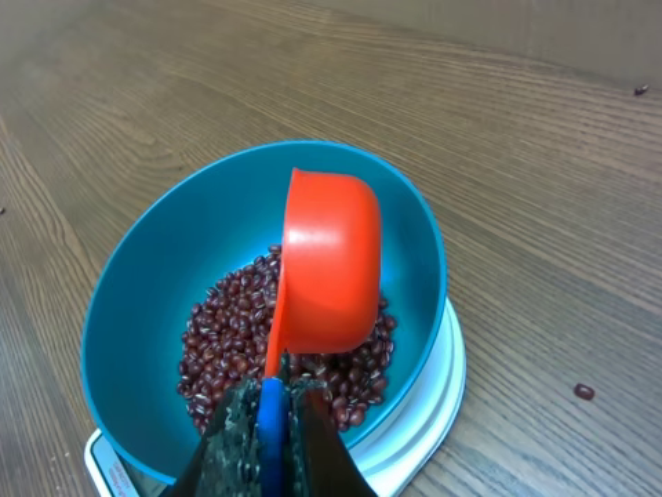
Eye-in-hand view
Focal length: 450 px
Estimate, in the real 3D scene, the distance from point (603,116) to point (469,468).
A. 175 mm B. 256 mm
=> B
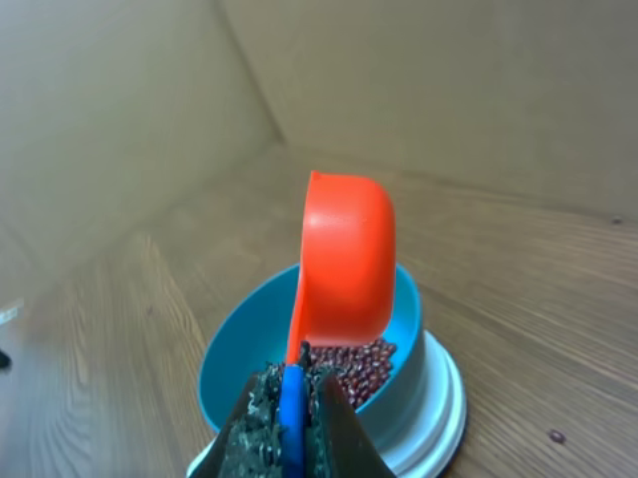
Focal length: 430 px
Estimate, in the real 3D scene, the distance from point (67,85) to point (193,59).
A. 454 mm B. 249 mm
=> B
